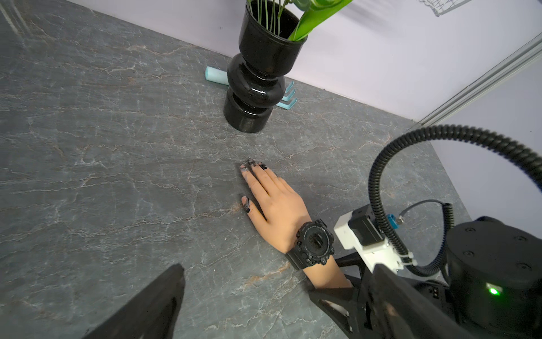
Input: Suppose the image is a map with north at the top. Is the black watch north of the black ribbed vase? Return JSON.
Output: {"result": "no"}
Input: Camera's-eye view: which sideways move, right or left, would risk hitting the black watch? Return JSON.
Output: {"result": "right"}
